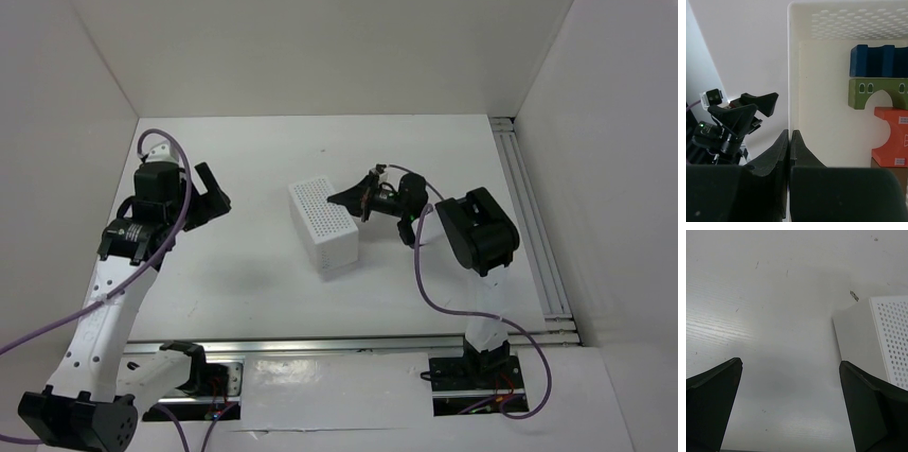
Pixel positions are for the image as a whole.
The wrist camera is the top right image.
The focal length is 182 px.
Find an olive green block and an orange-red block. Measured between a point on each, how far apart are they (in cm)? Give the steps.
Olive green block: at (862, 93), depth: about 19.4 cm
Orange-red block: at (894, 139), depth: about 21.0 cm
Gap in the image plane: about 6.7 cm
Depth gap = 21.0 - 19.4 = 1.6 cm
Total distance = sqrt(gap in the image plane^2 + depth gap^2) = sqrt(6.7^2 + 1.6^2) = 6.9 cm
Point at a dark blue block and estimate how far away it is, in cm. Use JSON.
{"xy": [883, 61], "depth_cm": 19.0}
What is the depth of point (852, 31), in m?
0.172
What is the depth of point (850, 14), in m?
0.134
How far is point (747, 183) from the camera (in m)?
0.038
